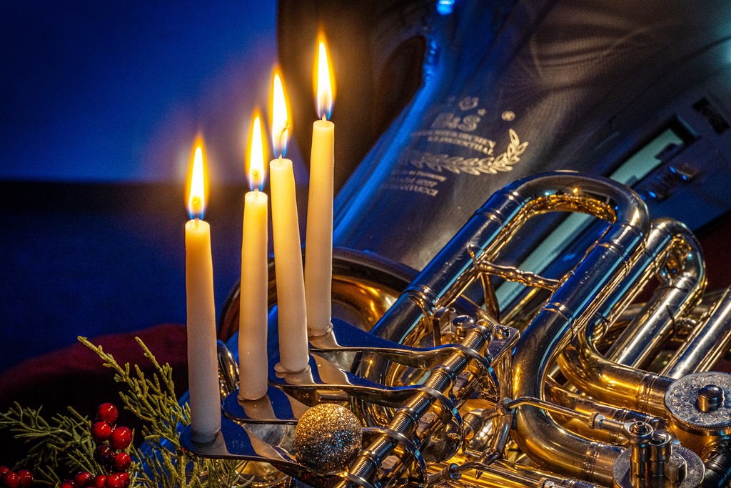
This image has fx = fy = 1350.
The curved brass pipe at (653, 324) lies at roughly 80.1 centimetres from the camera.
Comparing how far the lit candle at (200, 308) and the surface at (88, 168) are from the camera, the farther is the surface at (88, 168).
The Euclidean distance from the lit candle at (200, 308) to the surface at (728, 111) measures 44.7 centimetres.
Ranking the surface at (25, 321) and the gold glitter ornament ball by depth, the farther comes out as the surface at (25, 321).
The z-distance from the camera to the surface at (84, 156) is 106.1 centimetres.
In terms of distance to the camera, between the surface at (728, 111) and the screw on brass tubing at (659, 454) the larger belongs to the surface at (728, 111).
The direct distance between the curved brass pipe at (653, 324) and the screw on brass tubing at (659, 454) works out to 22.3 centimetres.
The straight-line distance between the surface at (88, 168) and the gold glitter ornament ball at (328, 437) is 56.1 centimetres.
